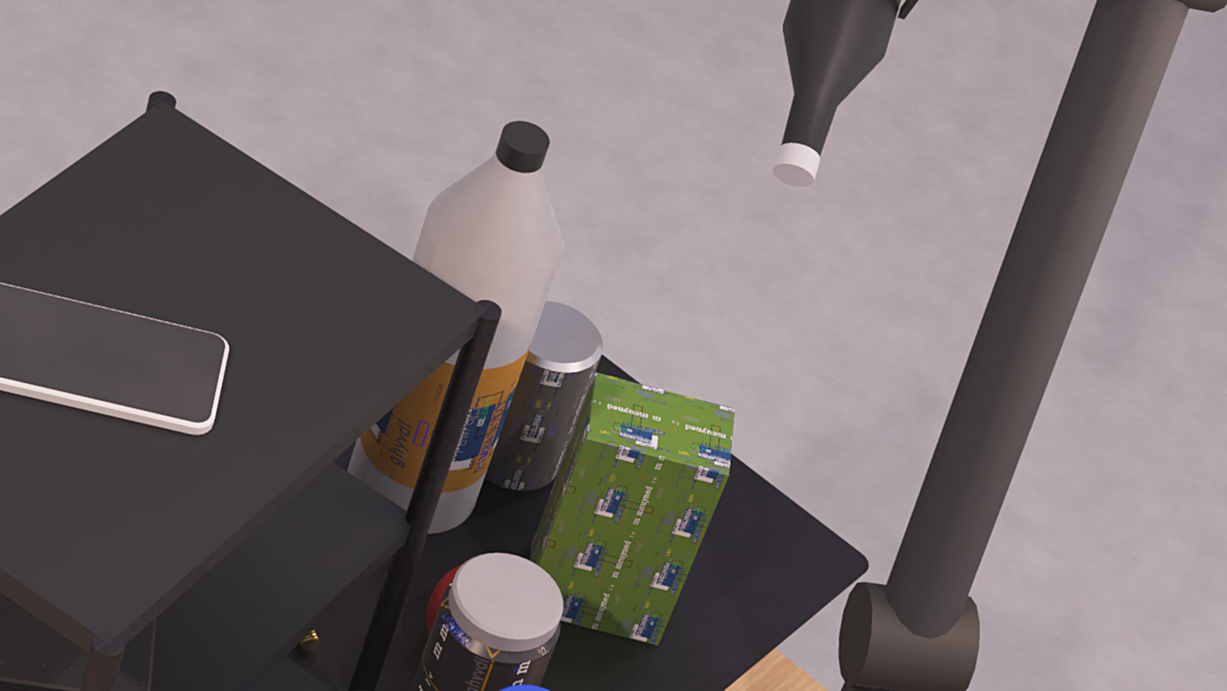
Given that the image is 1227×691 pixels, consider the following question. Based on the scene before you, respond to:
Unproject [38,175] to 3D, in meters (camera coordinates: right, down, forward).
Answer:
(-0.637, -0.188, 3.771)

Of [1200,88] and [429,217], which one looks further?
[1200,88]

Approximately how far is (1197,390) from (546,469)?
6.258ft

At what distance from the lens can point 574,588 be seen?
2.195 m

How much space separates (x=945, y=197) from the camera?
164.43 inches

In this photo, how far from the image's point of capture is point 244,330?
1.810 meters

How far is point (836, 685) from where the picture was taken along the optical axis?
11.611ft

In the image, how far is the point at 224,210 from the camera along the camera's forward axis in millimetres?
1874

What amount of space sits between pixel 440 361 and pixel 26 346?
9.09 inches

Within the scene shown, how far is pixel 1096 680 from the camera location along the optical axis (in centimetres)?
364.6

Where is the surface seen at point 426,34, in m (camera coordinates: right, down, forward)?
(-0.227, -0.377, 4.135)

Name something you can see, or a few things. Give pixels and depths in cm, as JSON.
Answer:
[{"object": "jar", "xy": [492, 627], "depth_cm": 199.6}, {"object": "box", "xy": [633, 504], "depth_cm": 214.0}]

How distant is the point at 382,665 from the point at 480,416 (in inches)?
7.49

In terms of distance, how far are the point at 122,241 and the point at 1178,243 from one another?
259.0cm

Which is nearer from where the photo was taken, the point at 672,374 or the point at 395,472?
the point at 395,472

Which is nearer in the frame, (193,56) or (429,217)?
(429,217)

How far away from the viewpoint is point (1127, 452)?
3.926 m

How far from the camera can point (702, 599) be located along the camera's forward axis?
2.265 metres
